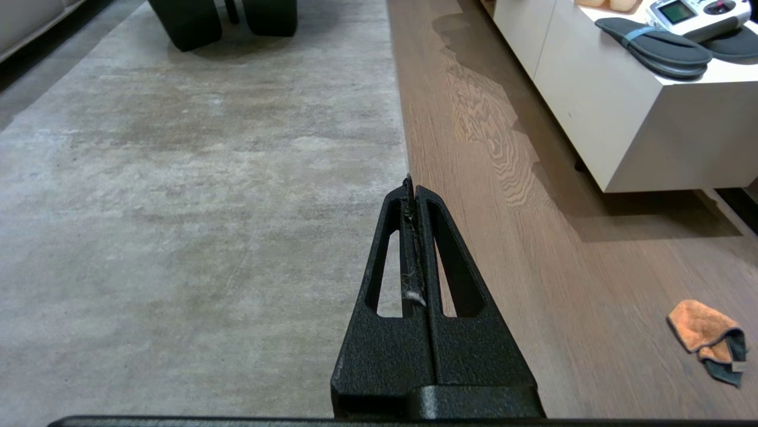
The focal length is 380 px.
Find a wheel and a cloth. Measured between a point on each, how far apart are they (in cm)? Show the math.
Wheel: pixel (267, 21), depth ≈ 183.7 cm
Cloth: pixel (709, 334), depth ≈ 77.7 cm
Difference across the image ≈ 171.1 cm
Depth difference = 183.7 - 77.7 = 106.0 cm
Straight-line distance = √(difference across the image² + depth difference²) = √(171.1² + 106.0²) = 201.3 cm
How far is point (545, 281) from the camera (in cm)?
91.1
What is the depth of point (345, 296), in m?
0.893
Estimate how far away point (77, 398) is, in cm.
75.3
